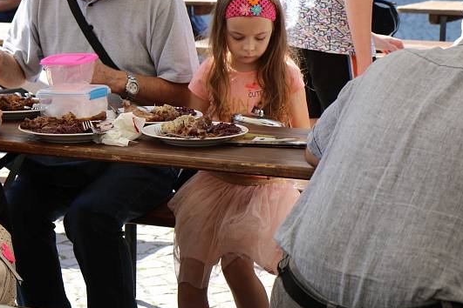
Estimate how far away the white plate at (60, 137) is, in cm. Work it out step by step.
Endpoints: (20, 132), (94, 139)
Actual size ≈ 23.8 cm
Size in pixels = √((94 - 20)² + (139 - 132)²) = 74 px
Focal length ≈ 1020 px
Depth = focal length × actual size / size in pixels = 1020 × 23.8 / 74 = 328.1 cm
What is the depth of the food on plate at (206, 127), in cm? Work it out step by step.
Endpoints: (161, 124), (241, 129)
Actual size ≈ 25.9 cm
Size in pixels = √((241 - 161)² + (129 - 124)²) = 80 px
Depth = focal length × actual size / size in pixels = 1020 × 25.9 / 80 = 330.2 cm
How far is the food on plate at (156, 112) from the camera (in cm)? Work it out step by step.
Endpoints: (125, 111), (195, 111)
Actual size ≈ 24.4 cm
Size in pixels = 195 - 125 = 70 px
Depth = focal length × actual size / size in pixels = 1020 × 24.4 / 70 = 355.5 cm
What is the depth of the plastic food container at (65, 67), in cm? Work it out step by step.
Endpoints: (40, 62), (98, 60)
Actual size ≈ 19.8 cm
Size in pixels = √((98 - 40)² + (62 - 60)²) = 58 px
Depth = focal length × actual size / size in pixels = 1020 × 19.8 / 58 = 348.2 cm
